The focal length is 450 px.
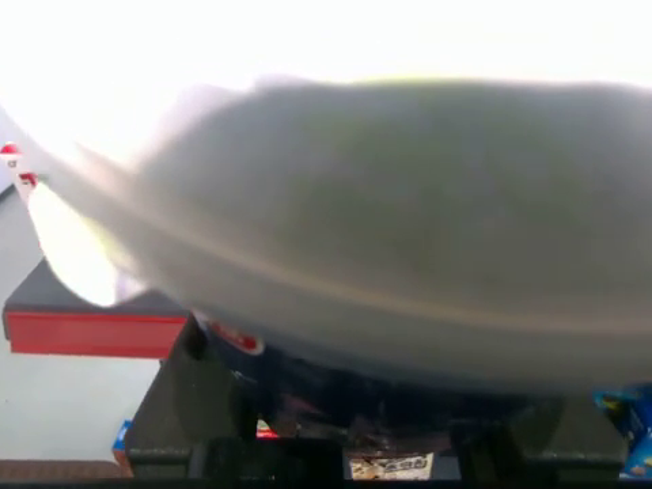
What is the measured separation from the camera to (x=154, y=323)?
0.402 meters

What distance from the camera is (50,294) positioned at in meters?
0.406

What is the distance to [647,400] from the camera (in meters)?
0.660

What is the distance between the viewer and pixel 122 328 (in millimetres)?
401

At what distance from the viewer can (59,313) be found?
1.290 feet

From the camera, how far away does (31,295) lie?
1.326 feet
